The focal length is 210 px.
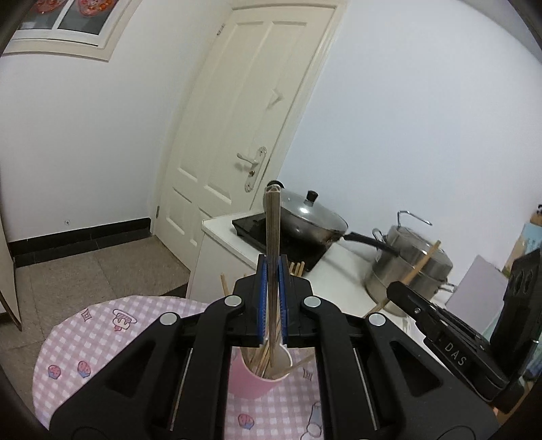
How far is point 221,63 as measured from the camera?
112.7 cm

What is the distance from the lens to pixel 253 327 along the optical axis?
6.9cm

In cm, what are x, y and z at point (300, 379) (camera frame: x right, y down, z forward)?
(5.5, 33.9, 31.0)

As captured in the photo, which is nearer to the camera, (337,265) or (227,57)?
(337,265)

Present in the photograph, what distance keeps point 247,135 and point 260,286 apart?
1093 mm

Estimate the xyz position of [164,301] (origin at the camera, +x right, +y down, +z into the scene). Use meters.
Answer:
(-0.233, 0.199, 0.375)

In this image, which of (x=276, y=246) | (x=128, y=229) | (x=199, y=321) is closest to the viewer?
(x=199, y=321)

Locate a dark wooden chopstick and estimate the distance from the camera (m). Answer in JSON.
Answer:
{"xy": [272, 230], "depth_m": 0.106}

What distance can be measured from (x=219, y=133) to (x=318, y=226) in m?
0.897

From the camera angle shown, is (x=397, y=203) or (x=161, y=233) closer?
(x=397, y=203)

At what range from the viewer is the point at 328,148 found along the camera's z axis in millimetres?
897

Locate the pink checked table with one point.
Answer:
(88, 335)

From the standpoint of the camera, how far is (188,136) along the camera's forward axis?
4.307 feet

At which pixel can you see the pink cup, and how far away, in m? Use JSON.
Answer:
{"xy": [252, 386], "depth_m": 0.219}

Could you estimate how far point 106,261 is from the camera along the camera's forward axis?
108.4cm

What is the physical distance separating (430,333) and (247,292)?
0.125m

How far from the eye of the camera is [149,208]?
1578 mm

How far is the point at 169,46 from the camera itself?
0.987 metres

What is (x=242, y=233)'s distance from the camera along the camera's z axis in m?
0.619

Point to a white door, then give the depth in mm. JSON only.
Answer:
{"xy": [244, 135], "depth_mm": 1093}

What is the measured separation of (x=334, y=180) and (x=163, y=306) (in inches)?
31.78
